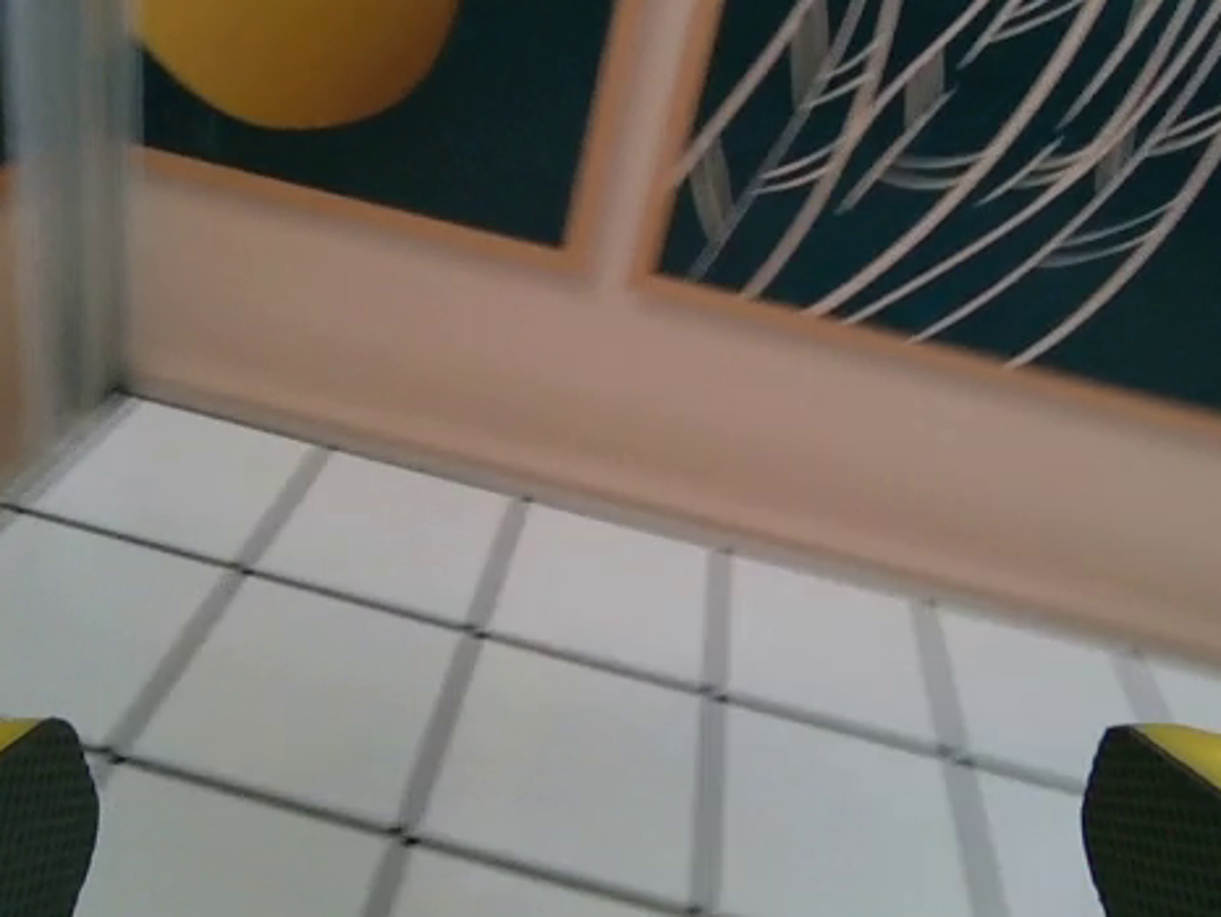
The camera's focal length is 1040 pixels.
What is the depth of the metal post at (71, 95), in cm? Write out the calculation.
Physical size: about 5.5 cm
Opposite edges: (5, 99), (133, 92)
Size in pixels = sqrt((133 - 5)^2 + (99 - 92)^2) = 128 px
Distance = focal length * physical size / size in pixels = 1040 * 5.5 / 128 = 44.7 cm
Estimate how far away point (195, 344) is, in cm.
54.5
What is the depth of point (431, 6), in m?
0.453
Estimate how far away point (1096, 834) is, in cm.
9.3
